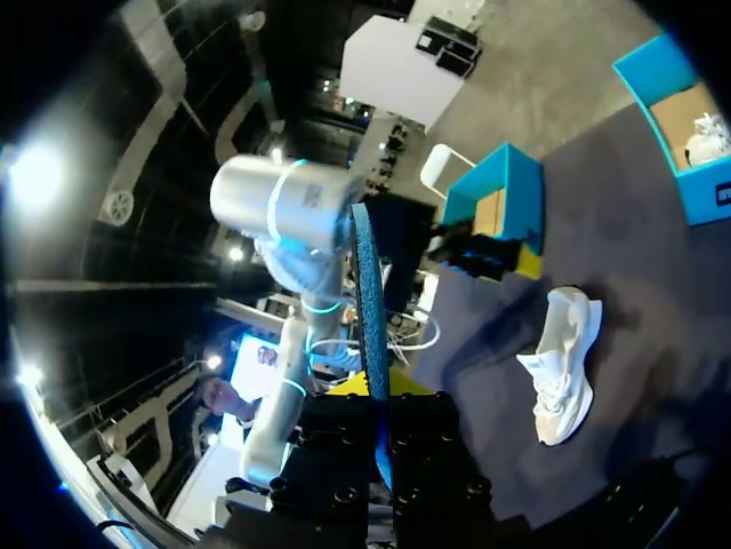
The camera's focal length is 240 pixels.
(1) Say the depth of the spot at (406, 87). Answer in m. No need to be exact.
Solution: 4.2m.
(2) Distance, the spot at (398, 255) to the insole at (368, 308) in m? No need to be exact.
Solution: 0.2m.
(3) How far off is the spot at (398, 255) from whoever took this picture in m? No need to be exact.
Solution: 0.3m.
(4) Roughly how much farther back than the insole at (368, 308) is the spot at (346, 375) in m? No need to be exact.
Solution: 4.4m.
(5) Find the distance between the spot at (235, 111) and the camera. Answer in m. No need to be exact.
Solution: 3.9m.
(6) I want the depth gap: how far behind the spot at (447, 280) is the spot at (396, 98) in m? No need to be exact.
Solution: 3.6m.
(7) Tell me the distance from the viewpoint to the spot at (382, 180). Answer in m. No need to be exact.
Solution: 7.0m.
